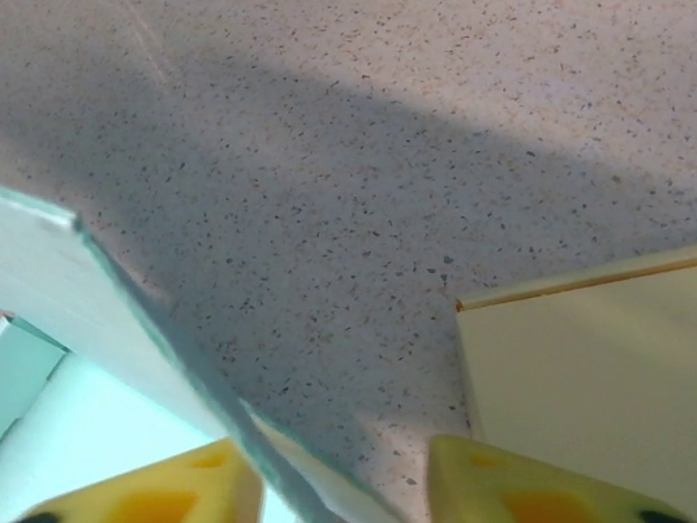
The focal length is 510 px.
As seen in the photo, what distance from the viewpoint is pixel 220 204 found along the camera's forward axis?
281 mm

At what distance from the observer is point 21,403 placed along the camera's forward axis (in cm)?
23.2

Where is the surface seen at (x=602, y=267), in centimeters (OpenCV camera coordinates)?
(8.6, 0.2, 17.3)

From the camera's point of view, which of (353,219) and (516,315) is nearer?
(516,315)

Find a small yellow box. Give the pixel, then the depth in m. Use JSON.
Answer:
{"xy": [622, 370], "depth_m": 0.155}

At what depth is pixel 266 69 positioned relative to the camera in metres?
0.328

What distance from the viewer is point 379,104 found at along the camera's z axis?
290 mm

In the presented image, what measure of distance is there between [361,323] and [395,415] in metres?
0.044

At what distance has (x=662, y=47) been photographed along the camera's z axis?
0.263 m

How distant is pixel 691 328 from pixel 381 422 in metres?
0.113

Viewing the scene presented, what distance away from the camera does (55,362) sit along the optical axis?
0.240m

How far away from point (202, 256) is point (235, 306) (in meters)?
0.038

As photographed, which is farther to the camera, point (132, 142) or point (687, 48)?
point (132, 142)

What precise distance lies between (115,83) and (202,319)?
0.703 feet

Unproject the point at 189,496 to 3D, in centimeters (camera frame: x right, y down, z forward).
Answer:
(-2.2, 3.2, 6.9)

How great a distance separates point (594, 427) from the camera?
0.149 metres

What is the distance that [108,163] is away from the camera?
321mm

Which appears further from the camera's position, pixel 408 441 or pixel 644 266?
pixel 408 441
